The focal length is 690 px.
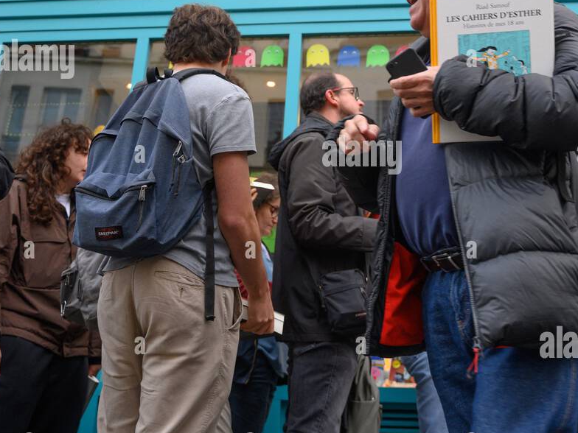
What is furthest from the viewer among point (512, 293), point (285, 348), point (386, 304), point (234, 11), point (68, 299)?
point (234, 11)

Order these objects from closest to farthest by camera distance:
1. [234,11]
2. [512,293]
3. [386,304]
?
[512,293]
[386,304]
[234,11]

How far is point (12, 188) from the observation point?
3618 mm

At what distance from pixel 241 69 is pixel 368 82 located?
1009mm

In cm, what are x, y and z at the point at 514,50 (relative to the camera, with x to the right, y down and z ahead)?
(66, -48, 193)

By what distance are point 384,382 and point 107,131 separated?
265 centimetres

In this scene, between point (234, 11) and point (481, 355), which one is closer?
point (481, 355)

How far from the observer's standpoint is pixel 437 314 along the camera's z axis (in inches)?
80.8

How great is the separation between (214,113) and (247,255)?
1.76 ft

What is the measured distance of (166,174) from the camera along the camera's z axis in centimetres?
244

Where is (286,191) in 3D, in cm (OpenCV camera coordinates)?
(-1, -13, 354)

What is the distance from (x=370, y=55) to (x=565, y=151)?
11.2ft

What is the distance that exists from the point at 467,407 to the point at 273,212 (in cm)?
265

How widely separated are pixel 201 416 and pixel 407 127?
1.20 meters

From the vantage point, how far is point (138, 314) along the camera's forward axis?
2421 mm

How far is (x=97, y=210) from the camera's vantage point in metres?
2.36

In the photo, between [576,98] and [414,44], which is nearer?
[576,98]

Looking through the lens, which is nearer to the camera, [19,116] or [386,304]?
[386,304]

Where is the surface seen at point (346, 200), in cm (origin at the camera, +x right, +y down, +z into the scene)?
(30, -8, 351)

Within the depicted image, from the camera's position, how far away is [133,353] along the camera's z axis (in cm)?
248

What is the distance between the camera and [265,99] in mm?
5271

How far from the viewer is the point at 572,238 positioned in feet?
5.90

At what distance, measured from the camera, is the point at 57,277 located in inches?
138
